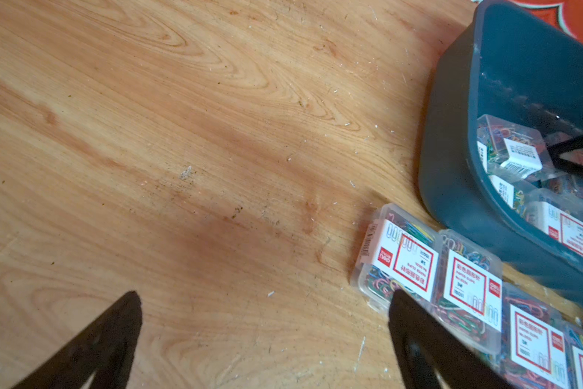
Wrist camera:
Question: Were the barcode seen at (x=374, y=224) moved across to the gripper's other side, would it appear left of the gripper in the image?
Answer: yes

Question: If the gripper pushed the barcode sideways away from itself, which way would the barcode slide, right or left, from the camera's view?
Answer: right

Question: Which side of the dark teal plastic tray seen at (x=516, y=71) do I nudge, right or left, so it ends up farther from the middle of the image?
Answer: left

